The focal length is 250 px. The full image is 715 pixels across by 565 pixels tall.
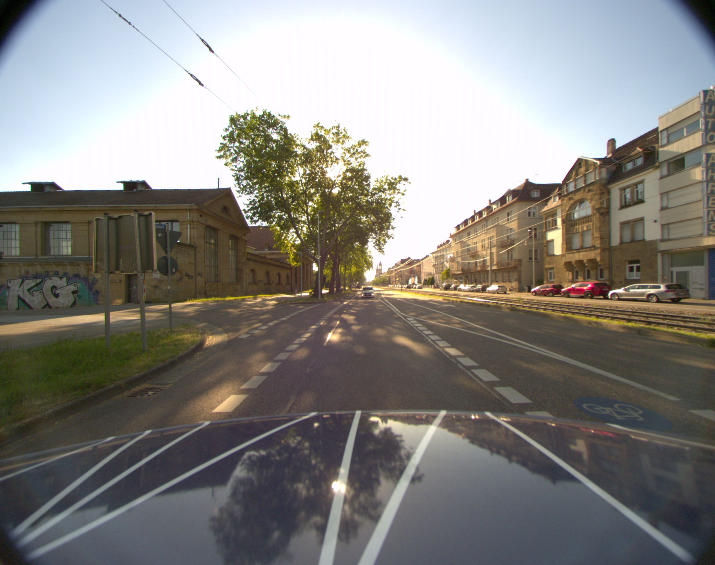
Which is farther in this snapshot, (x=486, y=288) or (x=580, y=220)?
(x=486, y=288)

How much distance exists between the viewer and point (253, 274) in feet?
111

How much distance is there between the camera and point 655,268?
2276 centimetres

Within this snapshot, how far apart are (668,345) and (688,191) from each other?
26.2 meters

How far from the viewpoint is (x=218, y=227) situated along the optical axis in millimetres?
24366

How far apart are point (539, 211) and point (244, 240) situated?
4656cm

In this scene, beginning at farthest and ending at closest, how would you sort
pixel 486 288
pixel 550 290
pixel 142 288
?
pixel 486 288
pixel 550 290
pixel 142 288

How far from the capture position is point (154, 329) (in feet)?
28.2

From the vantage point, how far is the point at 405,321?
10.4m

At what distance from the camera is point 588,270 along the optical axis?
2994cm

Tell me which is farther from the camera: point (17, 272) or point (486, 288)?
point (486, 288)

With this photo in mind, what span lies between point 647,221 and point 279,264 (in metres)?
44.9

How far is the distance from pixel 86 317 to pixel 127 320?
2.04 meters

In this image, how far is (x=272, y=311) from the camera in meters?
14.2

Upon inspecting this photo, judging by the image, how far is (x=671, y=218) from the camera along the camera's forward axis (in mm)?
21395

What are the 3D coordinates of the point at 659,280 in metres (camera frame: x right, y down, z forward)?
(26.83, -0.45, 22.39)

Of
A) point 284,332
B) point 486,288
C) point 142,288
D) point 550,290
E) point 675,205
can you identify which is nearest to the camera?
point 284,332

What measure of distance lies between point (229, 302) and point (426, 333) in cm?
1692

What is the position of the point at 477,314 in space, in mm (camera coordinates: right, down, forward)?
(5655, 1378, 12006)

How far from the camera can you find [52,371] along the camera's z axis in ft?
14.2

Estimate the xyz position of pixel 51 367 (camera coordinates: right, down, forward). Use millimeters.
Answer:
(-5533, 1483, 4514)

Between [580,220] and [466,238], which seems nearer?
[580,220]

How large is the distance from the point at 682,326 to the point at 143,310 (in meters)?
23.2
